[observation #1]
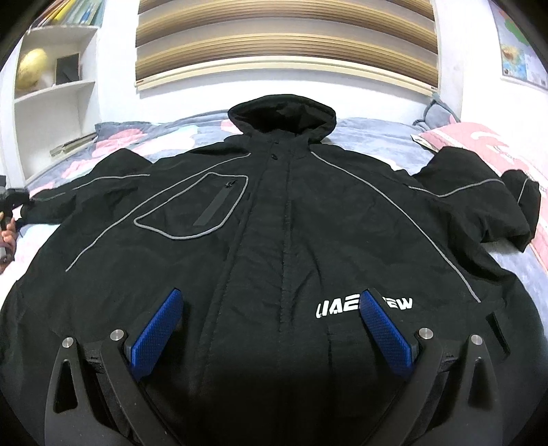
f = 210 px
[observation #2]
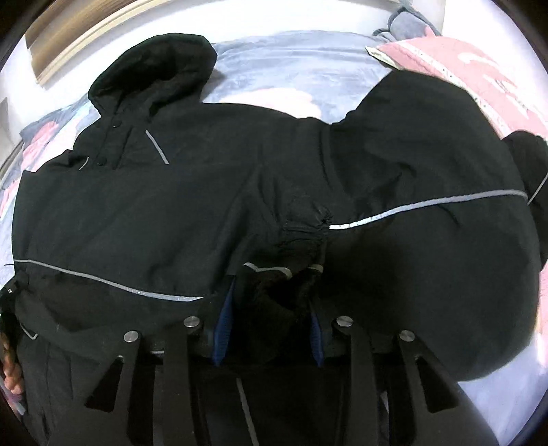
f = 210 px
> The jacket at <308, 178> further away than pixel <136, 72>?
no
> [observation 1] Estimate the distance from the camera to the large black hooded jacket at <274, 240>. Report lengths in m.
0.180m
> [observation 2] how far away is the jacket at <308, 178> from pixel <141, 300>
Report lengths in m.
0.141m
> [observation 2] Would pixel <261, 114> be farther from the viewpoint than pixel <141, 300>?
yes
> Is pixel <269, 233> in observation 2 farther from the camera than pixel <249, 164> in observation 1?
no
